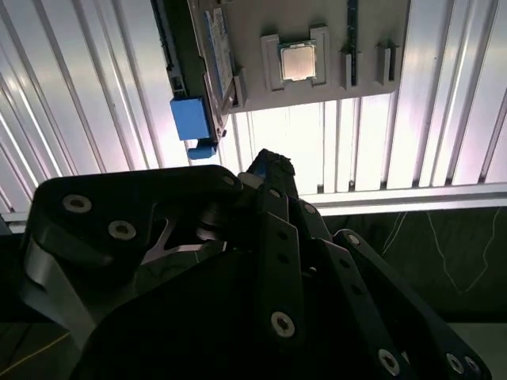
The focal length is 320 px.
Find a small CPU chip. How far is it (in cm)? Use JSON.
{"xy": [296, 55], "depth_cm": 30.6}
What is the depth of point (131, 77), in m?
0.346
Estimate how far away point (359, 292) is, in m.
0.085
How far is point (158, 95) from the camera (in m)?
0.355
